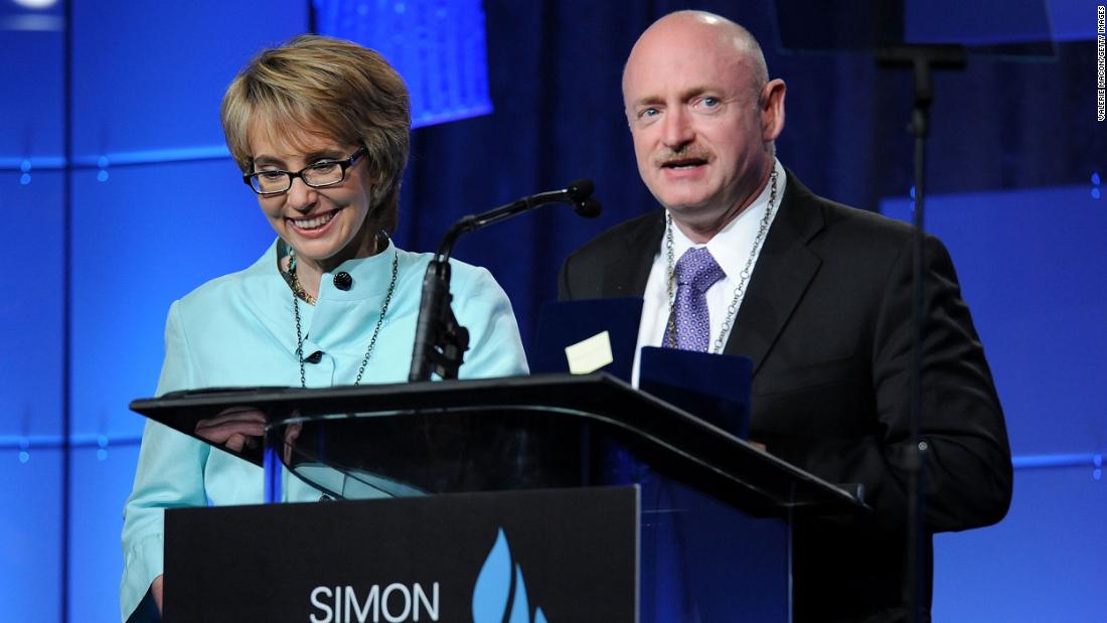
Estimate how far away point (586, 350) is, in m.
4.13
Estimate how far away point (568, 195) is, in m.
4.25
